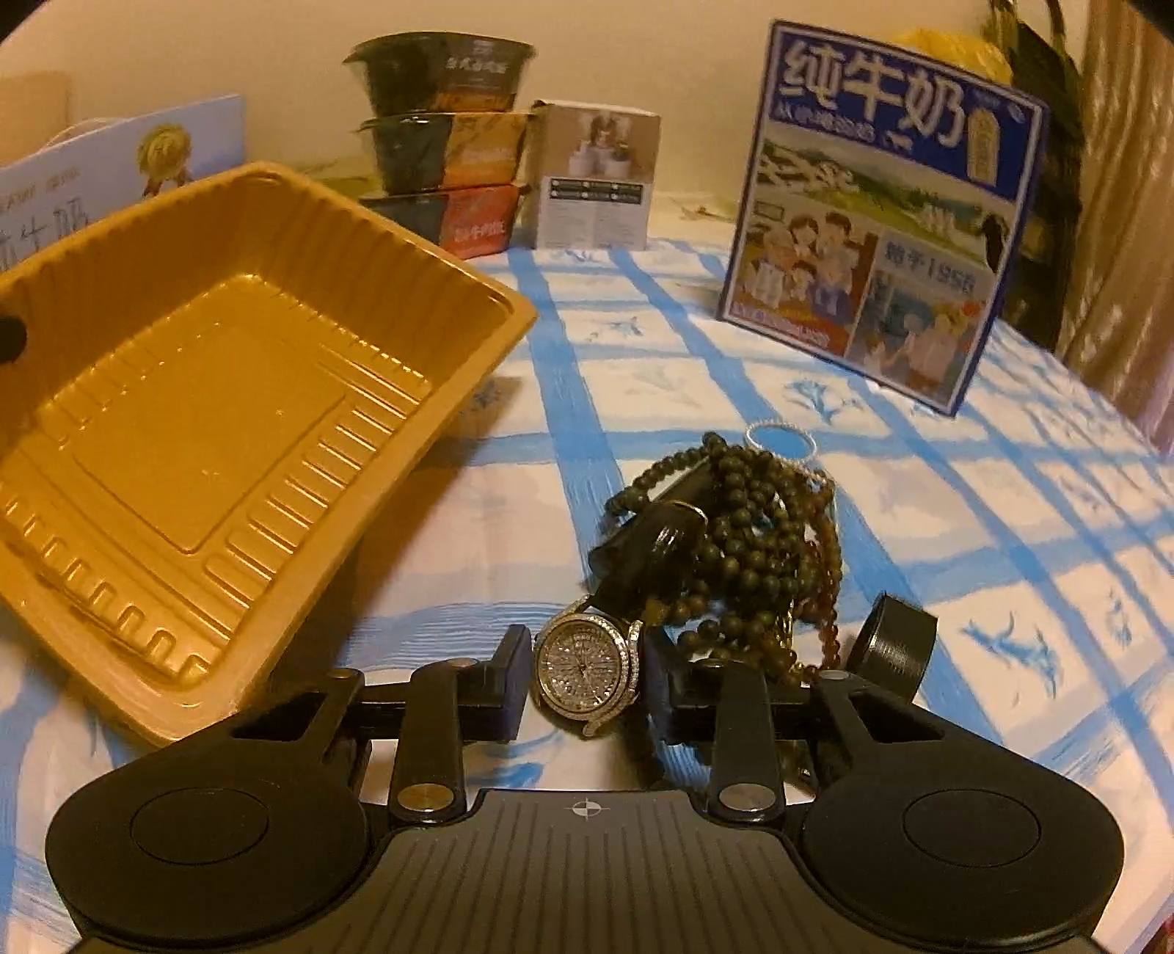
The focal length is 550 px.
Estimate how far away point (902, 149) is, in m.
0.294
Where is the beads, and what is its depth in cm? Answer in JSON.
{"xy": [742, 544], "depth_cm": 19.2}
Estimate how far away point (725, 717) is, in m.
0.075
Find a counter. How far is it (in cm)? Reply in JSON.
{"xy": [954, 514], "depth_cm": 26.5}
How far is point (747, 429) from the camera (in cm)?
30.6
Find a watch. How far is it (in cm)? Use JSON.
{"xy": [585, 672], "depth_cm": 15.4}
